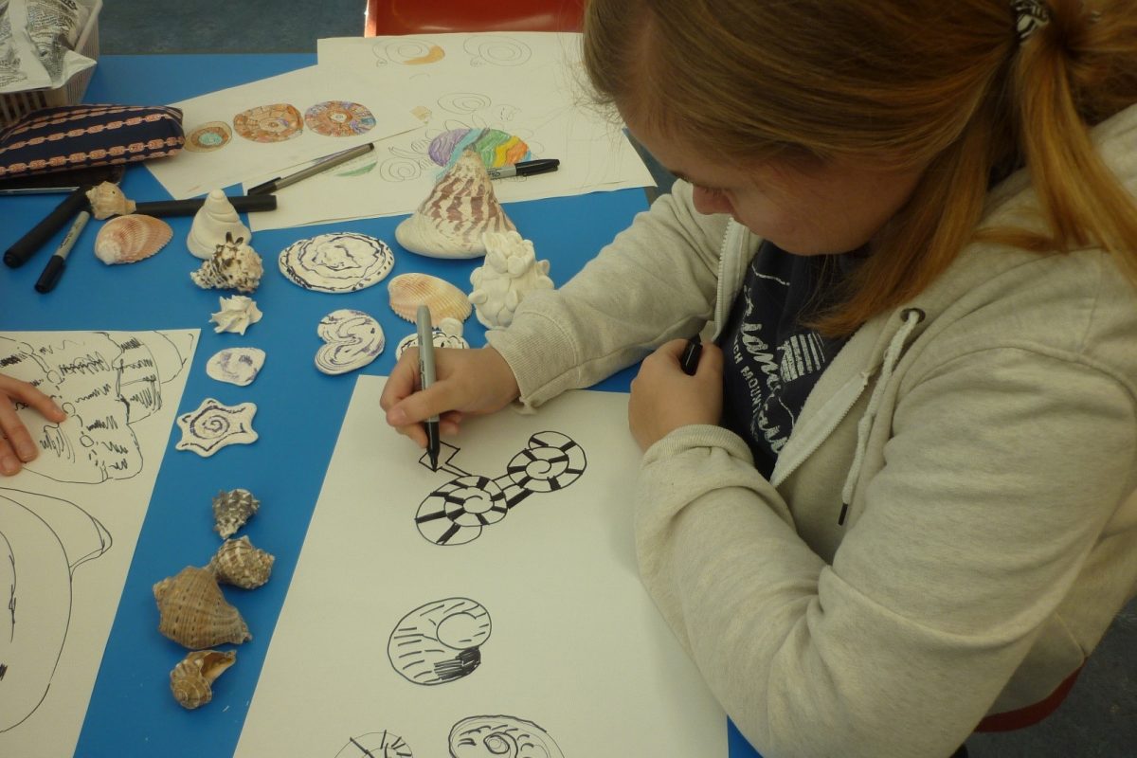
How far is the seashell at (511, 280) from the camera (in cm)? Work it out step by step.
Edges: (499, 232), (499, 329)
Real size ≈ 10.0 cm
Apparent size = 329 - 232 = 97 px
Focal length ≈ 860 px
Distance = focal length · real size / apparent size = 860 · 10.0 / 97 = 88.7 cm
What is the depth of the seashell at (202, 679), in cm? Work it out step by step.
Edges: (225, 650), (187, 709)
Real size ≈ 4.9 cm
Apparent size = √((225 - 187)² + (709 - 650)²) = 70 px
Distance = focal length · real size / apparent size = 860 · 4.9 / 70 = 60.2 cm
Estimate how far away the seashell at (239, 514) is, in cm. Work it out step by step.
Edges: (234, 488), (234, 537)
Real size ≈ 3.9 cm
Apparent size = 537 - 488 = 49 px
Distance = focal length · real size / apparent size = 860 · 3.9 / 49 = 68.4 cm
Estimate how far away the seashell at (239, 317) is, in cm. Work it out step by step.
Edges: (211, 315), (262, 315)
Real size ≈ 5.2 cm
Apparent size = 262 - 211 = 51 px
Distance = focal length · real size / apparent size = 860 · 5.2 / 51 = 87.7 cm
